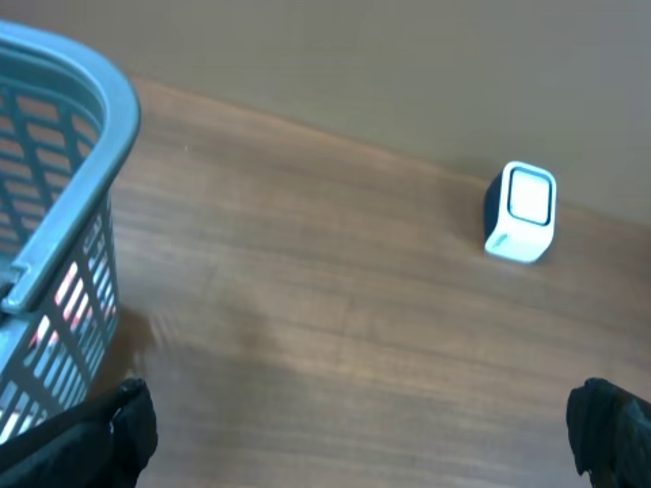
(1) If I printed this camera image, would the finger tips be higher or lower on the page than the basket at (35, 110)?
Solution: The finger tips are lower in the camera image.
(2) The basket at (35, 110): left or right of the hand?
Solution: Left, judging by the image.
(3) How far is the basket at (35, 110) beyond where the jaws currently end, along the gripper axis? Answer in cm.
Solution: Looks like 23.3 centimetres.
